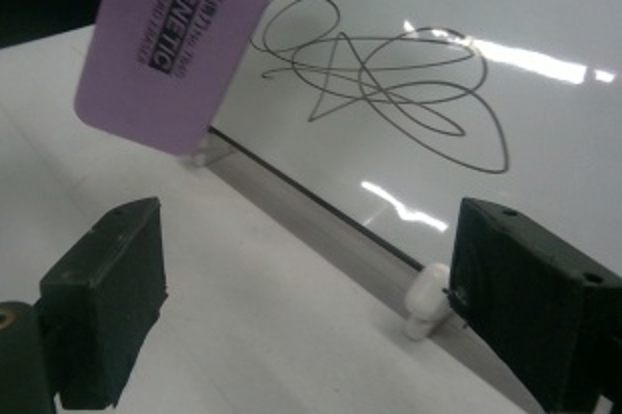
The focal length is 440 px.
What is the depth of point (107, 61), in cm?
14.8
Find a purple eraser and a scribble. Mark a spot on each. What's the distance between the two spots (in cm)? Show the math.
Purple eraser: pixel (181, 9), depth ≈ 13.9 cm
Scribble: pixel (345, 65), depth ≈ 21.4 cm
Offset in the image plane ≈ 6.6 cm
Depth offset = 21.4 - 13.9 = 7.5 cm
Straight-line distance = √(offset in the image plane² + depth offset²) = √(6.6² + 7.5²) = 10.0 cm
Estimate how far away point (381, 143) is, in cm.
19.6
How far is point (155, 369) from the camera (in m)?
0.183
